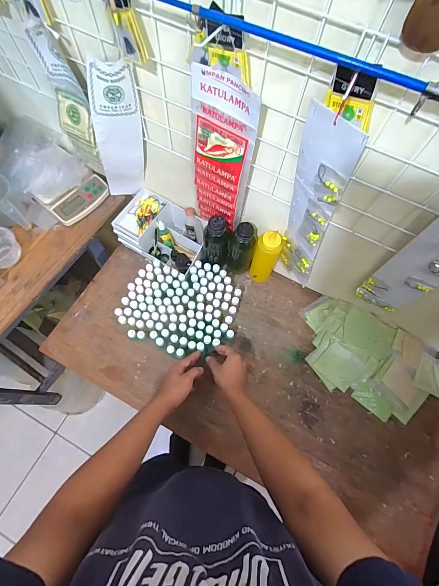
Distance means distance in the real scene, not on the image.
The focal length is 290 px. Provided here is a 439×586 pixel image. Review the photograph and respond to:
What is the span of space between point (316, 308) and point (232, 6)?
63.7 centimetres

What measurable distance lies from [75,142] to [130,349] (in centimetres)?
50.7

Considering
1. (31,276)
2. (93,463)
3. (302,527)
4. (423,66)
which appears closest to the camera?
(423,66)

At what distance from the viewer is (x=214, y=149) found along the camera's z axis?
1.701 feet

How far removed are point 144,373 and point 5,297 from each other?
1.236 feet

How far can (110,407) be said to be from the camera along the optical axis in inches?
53.68

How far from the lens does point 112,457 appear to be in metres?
0.44

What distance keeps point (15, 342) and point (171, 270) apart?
73.5 cm

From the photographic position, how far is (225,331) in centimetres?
73.3

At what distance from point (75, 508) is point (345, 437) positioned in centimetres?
58.3

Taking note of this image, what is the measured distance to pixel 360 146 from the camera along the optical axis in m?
0.37

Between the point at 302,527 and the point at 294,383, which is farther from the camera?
the point at 294,383

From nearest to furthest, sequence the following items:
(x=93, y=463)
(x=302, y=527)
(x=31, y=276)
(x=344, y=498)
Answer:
(x=302, y=527) < (x=93, y=463) < (x=344, y=498) < (x=31, y=276)

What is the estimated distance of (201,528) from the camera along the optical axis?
0.33m

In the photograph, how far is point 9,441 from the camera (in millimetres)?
1306

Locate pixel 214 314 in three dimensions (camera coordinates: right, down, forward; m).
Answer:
(-0.013, 0.054, 0.749)

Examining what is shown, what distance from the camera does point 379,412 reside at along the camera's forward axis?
2.335 ft

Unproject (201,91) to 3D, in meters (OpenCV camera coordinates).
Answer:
(-0.027, -0.304, 0.446)

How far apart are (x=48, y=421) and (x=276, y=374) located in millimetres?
1134

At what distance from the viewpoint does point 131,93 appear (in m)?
0.52

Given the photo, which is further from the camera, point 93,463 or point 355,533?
point 93,463

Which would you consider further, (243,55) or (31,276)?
(31,276)

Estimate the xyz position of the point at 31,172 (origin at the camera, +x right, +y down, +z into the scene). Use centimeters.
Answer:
(-47.5, -30.5, 74.6)
